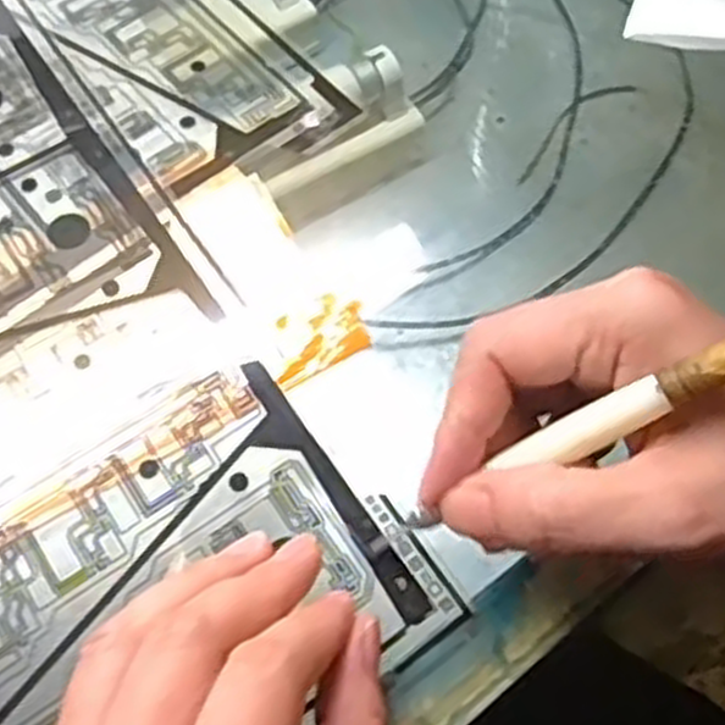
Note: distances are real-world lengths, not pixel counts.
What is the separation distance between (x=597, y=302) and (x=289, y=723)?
0.383 ft

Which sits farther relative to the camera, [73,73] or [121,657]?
[73,73]

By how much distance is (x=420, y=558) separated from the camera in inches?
10.73

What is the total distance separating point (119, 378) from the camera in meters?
0.29

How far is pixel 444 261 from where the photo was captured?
1.709 ft

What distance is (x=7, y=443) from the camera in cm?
28.7

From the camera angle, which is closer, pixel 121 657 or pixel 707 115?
pixel 121 657

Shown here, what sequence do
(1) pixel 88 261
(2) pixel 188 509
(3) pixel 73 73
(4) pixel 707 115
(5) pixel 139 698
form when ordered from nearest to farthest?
1. (5) pixel 139 698
2. (2) pixel 188 509
3. (1) pixel 88 261
4. (3) pixel 73 73
5. (4) pixel 707 115

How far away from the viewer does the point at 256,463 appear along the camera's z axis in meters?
0.28

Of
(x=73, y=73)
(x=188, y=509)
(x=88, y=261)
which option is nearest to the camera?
(x=188, y=509)

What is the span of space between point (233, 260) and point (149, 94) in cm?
7.8

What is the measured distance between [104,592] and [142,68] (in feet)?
0.60

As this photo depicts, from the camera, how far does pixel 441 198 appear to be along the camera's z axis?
53.9 centimetres

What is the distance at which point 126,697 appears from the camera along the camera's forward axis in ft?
0.72

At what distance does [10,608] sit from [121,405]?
0.195 feet

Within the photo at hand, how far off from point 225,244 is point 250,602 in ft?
0.39

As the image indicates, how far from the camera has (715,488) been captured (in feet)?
0.73

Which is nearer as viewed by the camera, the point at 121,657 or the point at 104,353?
the point at 121,657

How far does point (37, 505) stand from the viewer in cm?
28.0

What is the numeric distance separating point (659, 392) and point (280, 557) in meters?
0.10

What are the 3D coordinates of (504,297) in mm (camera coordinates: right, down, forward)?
(75, -35, 505)

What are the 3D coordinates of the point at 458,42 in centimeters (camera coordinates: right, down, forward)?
(5.9, -19.6, 57.2)

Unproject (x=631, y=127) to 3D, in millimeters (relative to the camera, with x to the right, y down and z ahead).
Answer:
(158, -138, 549)
